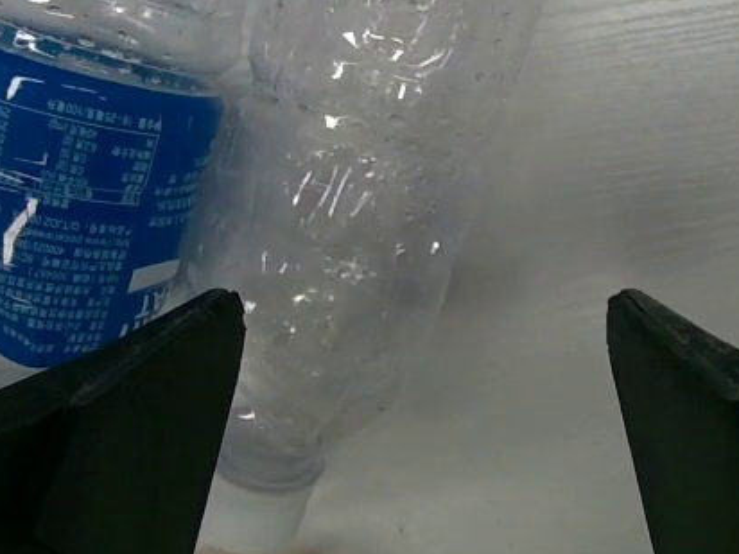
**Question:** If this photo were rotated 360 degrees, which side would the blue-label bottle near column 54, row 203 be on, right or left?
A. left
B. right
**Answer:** A

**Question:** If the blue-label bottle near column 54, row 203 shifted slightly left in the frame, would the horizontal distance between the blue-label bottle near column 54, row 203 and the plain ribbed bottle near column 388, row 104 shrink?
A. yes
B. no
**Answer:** B

